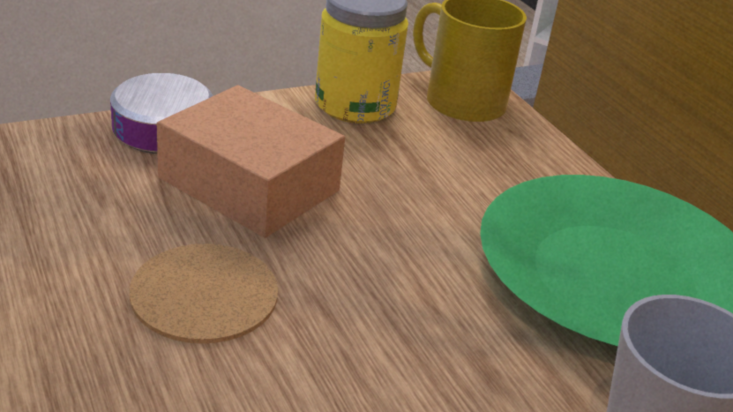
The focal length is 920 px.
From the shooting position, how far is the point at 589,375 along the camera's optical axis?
0.600 m

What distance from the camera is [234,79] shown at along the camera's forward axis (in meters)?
1.192

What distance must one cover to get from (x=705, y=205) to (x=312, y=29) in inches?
22.44

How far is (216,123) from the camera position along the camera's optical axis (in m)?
0.709

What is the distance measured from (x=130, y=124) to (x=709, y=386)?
47.5 centimetres

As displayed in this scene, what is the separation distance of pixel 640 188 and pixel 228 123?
1.104 ft

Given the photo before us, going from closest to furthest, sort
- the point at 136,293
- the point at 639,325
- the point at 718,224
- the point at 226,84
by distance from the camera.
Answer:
1. the point at 639,325
2. the point at 136,293
3. the point at 718,224
4. the point at 226,84

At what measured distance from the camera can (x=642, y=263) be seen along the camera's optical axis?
0.701 meters

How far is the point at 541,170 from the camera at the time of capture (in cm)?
80.4

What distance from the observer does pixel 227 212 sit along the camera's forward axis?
0.696 m

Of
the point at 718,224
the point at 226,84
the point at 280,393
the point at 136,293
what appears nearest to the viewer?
the point at 280,393

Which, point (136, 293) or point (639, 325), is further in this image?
point (136, 293)

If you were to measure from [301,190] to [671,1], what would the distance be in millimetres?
393

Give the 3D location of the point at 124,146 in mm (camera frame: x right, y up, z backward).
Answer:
(-201, 49, -765)

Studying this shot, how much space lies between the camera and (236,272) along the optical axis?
0.641 metres

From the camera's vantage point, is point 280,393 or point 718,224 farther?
point 718,224

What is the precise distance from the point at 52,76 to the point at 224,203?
1.615 feet

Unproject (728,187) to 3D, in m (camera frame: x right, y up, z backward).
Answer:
(0.317, 0.016, -0.812)

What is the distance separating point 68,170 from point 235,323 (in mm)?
224

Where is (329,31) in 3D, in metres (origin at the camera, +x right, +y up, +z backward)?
(-0.032, 0.151, -0.796)

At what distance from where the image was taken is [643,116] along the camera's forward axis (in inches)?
35.17

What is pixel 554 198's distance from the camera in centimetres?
74.2
